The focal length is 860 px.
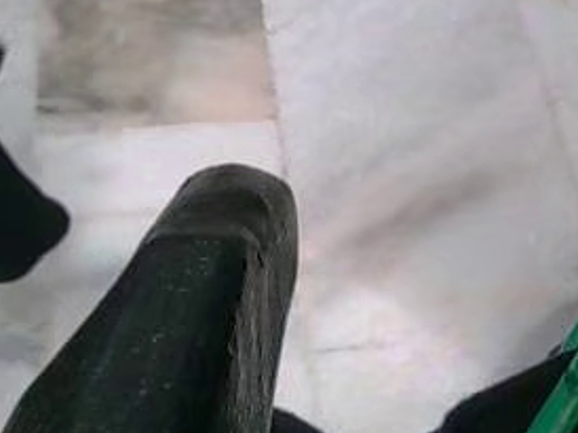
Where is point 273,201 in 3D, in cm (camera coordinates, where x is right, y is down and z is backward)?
(-0.1, -0.2, -9.2)

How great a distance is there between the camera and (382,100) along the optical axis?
1009 mm

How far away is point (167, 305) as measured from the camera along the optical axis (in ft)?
0.222

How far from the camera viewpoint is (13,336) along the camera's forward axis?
98.4 cm

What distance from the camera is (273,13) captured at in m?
1.104

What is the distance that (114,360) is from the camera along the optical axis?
0.209ft

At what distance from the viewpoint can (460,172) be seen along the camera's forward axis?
0.944 metres

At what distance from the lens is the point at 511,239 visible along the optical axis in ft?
2.947

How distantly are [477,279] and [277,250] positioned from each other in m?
0.823

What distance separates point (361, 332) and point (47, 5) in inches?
25.59

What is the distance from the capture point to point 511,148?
0.944 metres

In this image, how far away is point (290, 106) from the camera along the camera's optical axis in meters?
1.034

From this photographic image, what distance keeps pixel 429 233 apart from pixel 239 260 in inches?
33.98

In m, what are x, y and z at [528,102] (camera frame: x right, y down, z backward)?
(0.278, -0.132, -0.964)

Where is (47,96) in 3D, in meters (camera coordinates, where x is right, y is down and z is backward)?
(-0.304, -0.155, -1.127)
